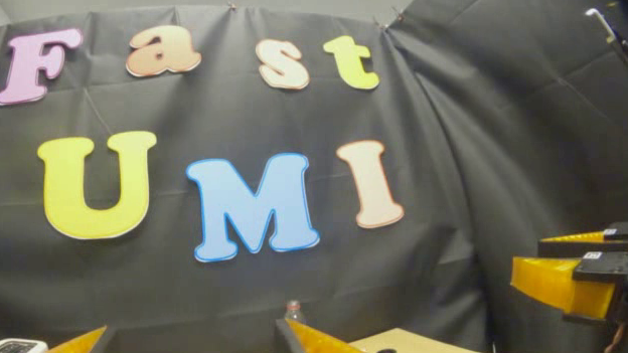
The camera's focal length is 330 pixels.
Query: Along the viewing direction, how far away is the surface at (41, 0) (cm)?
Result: The depth of the surface at (41, 0) is 151.8 cm.
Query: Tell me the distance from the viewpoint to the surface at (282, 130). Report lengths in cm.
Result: The camera is separated from the surface at (282, 130) by 102.3 cm.
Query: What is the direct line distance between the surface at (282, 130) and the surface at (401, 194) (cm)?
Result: The surface at (282, 130) and the surface at (401, 194) are 46.6 cm apart.
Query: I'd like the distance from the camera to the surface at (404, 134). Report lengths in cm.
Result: The range from the camera to the surface at (404, 134) is 115.4 cm.
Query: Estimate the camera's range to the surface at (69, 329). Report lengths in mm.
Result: The camera is separated from the surface at (69, 329) by 577 mm.
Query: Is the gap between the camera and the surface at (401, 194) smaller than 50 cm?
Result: Nope.
